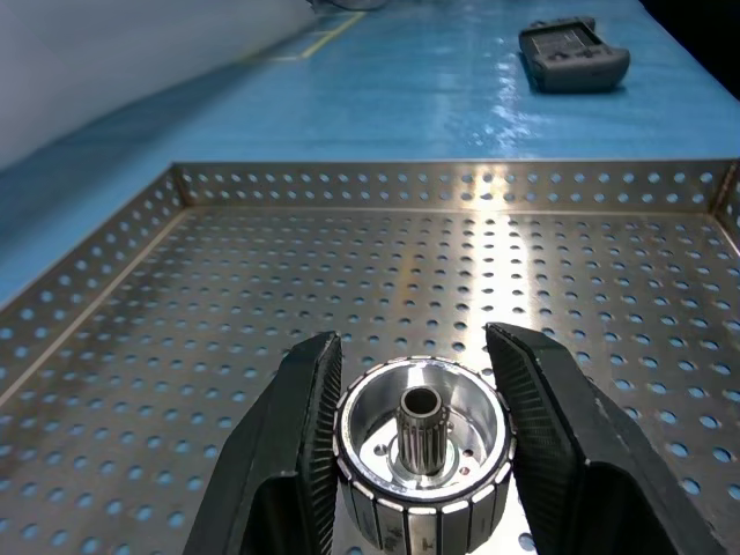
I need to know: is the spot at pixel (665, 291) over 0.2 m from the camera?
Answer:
Yes
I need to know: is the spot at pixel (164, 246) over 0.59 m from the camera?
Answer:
No
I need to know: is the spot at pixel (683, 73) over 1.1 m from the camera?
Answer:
No
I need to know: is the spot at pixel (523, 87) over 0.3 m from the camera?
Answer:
Yes
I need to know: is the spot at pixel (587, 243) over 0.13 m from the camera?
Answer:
Yes
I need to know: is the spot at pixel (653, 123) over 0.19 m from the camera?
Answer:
Yes
